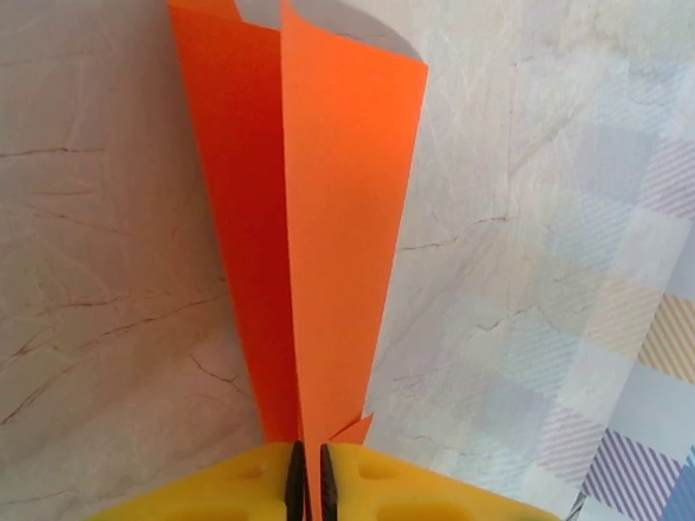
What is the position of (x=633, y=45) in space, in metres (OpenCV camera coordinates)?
(0.131, -0.099, 0.260)

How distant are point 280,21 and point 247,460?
7.7cm

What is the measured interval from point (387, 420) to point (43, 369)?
130 millimetres

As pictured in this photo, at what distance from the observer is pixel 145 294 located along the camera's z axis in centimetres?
9.8

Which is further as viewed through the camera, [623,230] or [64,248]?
[623,230]

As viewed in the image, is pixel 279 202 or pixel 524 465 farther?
pixel 524 465

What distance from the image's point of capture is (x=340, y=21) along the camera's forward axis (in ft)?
0.372

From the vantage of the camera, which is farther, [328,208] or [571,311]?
[571,311]

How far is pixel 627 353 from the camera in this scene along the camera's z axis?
55.7cm

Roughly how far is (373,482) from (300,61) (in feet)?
0.231

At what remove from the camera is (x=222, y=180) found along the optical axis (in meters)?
0.098

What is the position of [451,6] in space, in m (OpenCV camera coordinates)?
(0.027, -0.065, 0.142)

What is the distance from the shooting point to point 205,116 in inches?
3.62

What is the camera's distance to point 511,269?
237 mm

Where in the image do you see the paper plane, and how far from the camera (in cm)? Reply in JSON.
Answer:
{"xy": [322, 206], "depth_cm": 11.3}

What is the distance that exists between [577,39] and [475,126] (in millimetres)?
71

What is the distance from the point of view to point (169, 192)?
9.5cm

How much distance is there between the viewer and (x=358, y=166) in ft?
0.400
